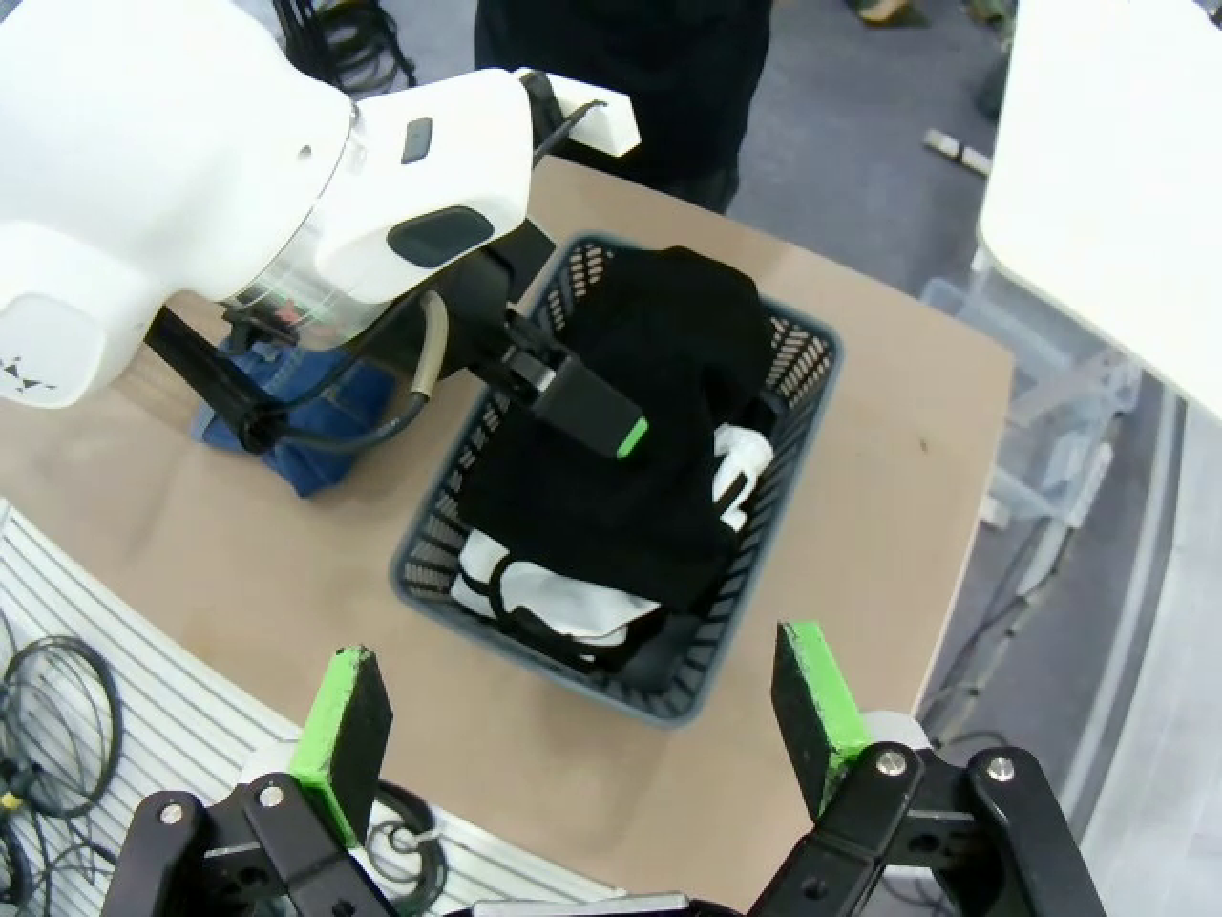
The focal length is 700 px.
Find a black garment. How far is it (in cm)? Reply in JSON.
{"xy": [673, 325], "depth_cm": 40.3}
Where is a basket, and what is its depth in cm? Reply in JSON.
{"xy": [443, 539], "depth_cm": 49.6}
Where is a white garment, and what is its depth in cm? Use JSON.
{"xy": [592, 612], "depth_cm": 44.0}
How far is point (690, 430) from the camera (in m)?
0.413
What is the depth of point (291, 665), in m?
0.545
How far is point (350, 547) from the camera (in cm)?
57.0
